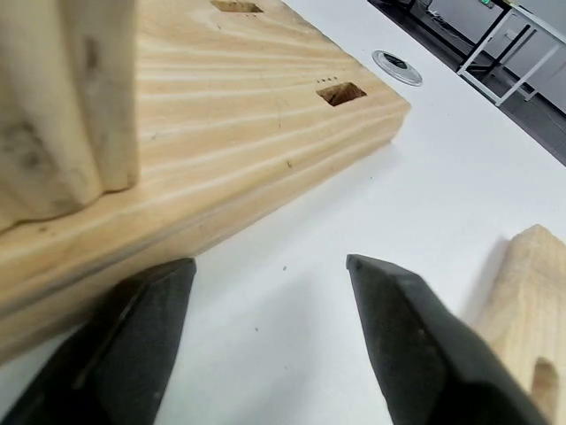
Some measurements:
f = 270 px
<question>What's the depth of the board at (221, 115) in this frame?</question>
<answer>107 mm</answer>
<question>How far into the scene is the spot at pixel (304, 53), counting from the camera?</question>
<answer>176 mm</answer>
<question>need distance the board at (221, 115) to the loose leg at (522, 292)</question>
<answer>167 mm</answer>
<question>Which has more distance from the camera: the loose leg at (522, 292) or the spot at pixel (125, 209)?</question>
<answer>the loose leg at (522, 292)</answer>
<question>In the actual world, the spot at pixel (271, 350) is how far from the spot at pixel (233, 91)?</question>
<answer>111 mm</answer>
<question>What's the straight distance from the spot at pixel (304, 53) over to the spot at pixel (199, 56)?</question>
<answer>80 mm</answer>
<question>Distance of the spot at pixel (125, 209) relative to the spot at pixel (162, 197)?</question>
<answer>11 mm</answer>
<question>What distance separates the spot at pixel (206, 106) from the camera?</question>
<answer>106 mm</answer>
